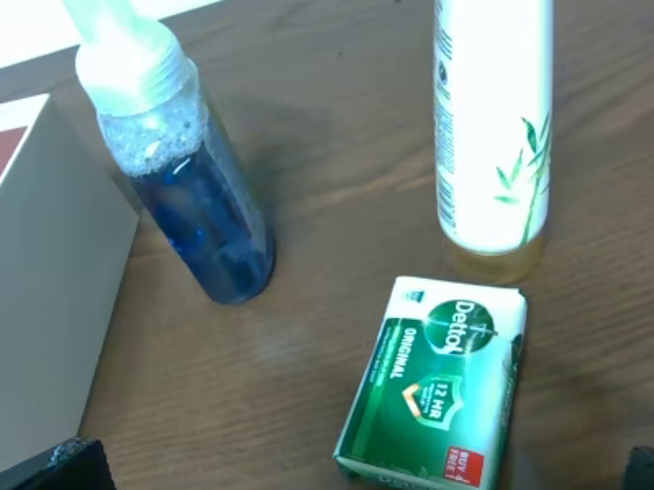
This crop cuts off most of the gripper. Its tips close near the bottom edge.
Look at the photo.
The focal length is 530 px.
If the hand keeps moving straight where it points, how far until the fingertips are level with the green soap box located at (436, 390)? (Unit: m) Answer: approx. 0.094 m
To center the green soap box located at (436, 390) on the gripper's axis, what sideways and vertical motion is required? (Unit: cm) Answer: 2.9 cm to the right; 4.5 cm down
